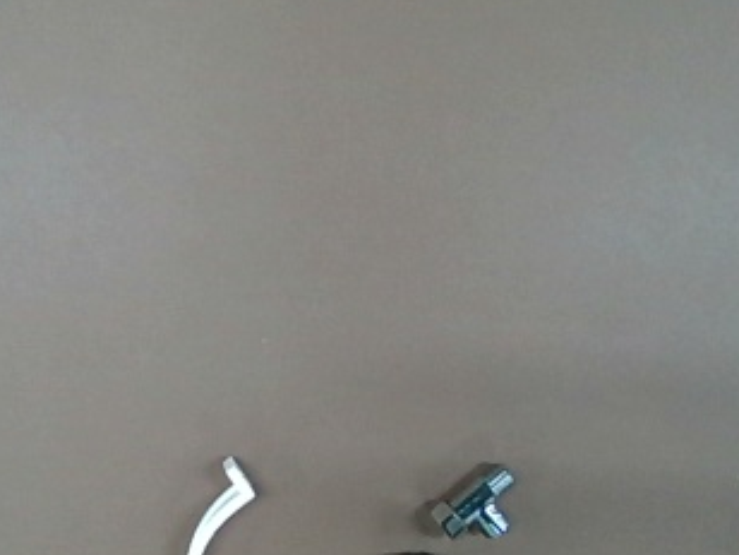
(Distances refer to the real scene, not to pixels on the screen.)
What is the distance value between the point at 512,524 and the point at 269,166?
29.6 centimetres

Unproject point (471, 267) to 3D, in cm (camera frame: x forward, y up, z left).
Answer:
(64.5, 0.6, -6.7)

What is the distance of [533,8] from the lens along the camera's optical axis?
65.0 cm

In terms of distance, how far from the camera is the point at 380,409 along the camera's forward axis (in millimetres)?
637

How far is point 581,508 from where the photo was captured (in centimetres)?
65.9

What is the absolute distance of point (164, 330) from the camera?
2.017 feet

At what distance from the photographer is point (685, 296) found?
0.667m

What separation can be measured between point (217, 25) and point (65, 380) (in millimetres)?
258

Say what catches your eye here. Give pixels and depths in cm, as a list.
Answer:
- metal fitting (476, 505): 62.8 cm

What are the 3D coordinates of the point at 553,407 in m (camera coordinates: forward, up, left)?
(0.655, -0.090, -0.124)

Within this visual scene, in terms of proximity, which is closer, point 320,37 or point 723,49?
point 320,37

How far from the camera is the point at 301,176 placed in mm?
628

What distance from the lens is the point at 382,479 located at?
25.11 inches

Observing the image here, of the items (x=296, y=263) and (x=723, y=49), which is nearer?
(x=296, y=263)

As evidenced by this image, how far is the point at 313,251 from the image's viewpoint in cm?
62.9

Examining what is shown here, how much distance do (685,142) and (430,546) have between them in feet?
1.065

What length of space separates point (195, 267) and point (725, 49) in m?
0.388
